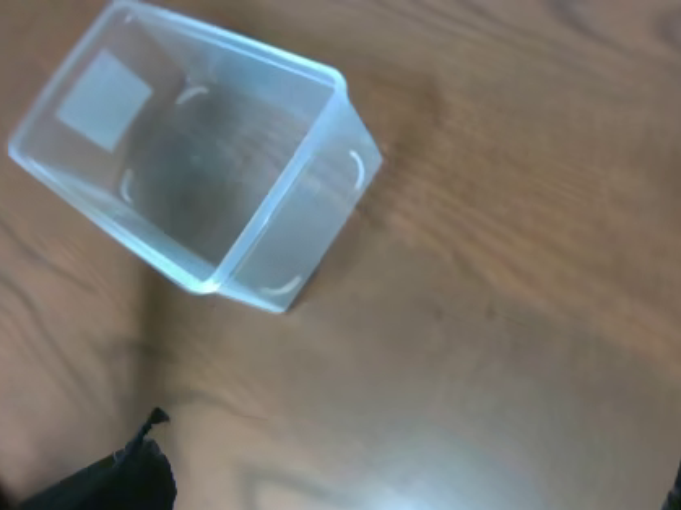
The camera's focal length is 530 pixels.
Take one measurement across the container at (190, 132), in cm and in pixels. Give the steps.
True span ≈ 18.6 cm
Edges: (130, 250), (269, 47)
Span in the image = √((269 - 130)² + (250 - 47)²) = 246 px
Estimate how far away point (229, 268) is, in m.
0.354
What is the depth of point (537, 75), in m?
0.424
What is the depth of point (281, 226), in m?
0.374
